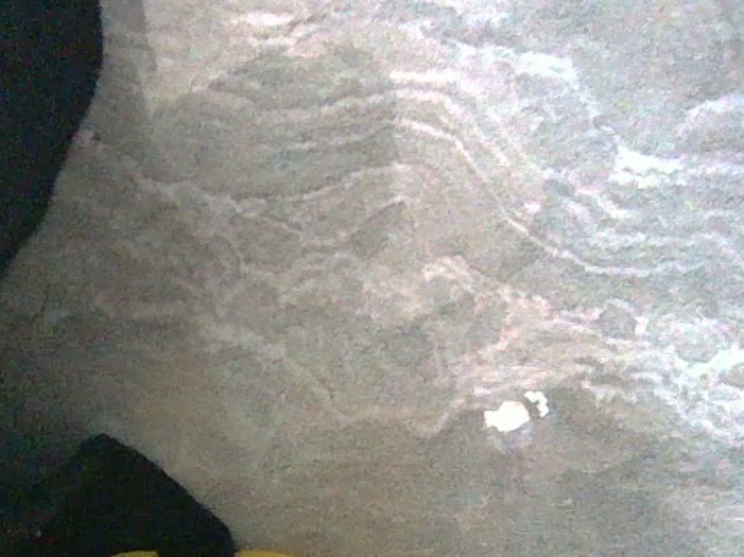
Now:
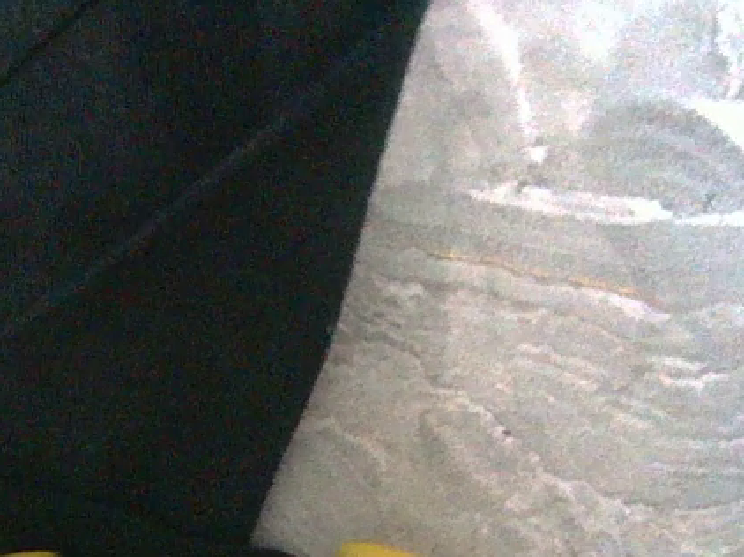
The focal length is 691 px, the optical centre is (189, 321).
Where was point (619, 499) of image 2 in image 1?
[228, 196]
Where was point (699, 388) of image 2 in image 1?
[291, 46]
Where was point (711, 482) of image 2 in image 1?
[319, 157]
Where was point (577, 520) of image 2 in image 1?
[188, 229]
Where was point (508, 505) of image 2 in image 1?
[113, 224]
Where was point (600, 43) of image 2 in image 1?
out of view
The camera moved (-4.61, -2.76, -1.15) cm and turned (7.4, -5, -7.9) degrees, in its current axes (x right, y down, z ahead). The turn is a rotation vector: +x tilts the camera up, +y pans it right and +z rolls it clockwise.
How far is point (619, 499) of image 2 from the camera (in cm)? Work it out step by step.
Match in image 1: (228, 196)
Lens distortion: small
Corrected for the turn = (228, 196) rotated by (-7.4, 5, 7.9) degrees = (299, 296)
Parallax in x = 299 − 619 = -320 px
Pixels from centre = 299 − 189 = 110 px
Depth = (focal length × move right − pixels from centre × move ahead) ÷ parallax = (691 × (-4.61) − 110 × (-1.15)) ÷ (-320) = (-3185.51 − (-126.5)) ÷ (-320) = -3059.01 ÷ (-320) = 9.6 cm
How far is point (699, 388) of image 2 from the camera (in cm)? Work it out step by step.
Match in image 1: (291, 46)
Lens distortion: small
Corrected for the turn = (291, 46) rotated by (-7.4, 5, 7.9) degrees = (378, 161)
Parallax in x = 378 − 699 = -321 px
Pixels from centre = 378 − 189 = 189 px
Depth = (focal length × move right − pixels from centre × move ahead) ÷ parallax = (691 × (-4.61) − 189 × (-1.15)) ÷ (-321) = (-3185.51 − (-217.35)) ÷ (-321) = -2968.16 ÷ (-321) = 9.2 cm
